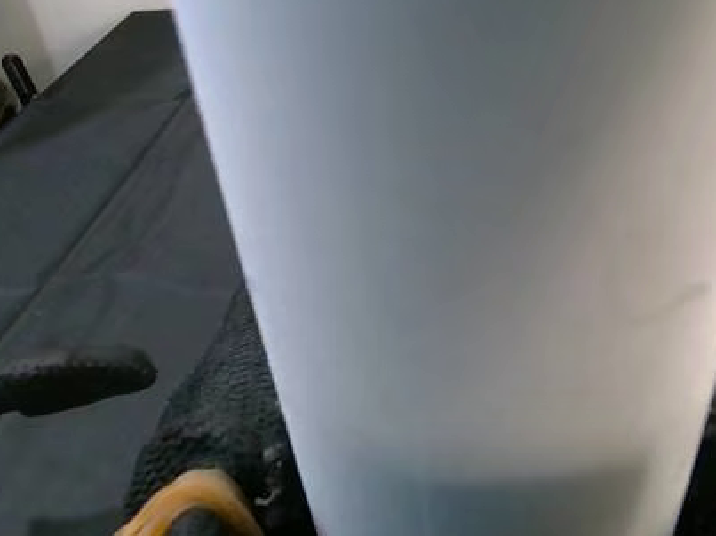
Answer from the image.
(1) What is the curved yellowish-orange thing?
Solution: A rubbery-looking band or loop
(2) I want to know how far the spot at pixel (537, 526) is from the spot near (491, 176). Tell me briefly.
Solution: They're about 0.037 m apart.
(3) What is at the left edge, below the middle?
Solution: It's a dark, rounded, finger-like tip, probably part of the gripper.
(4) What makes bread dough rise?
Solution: Yeast
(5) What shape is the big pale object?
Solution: It has straight sides that narrow towards the bottom.
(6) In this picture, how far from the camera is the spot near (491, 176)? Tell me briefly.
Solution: The camera is 0.049 m from the spot near (491, 176).
